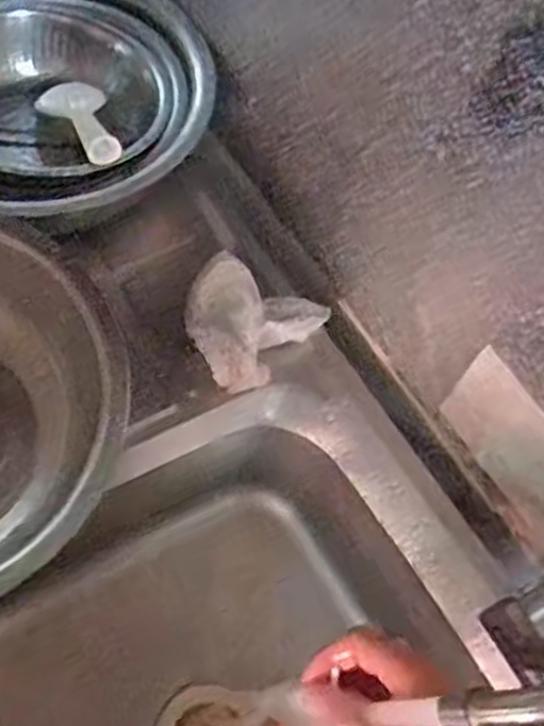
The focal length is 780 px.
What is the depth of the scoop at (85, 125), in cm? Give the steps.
Opposite edges: (51, 87), (121, 157)
Physical size ~ 9.3 cm
Size in the image = sqrt((121 - 51)**2 + (157 - 87)**2) = 99 px
Distance = focal length * physical size / size in the image = 780 * 9.3 / 99 = 73.3 cm
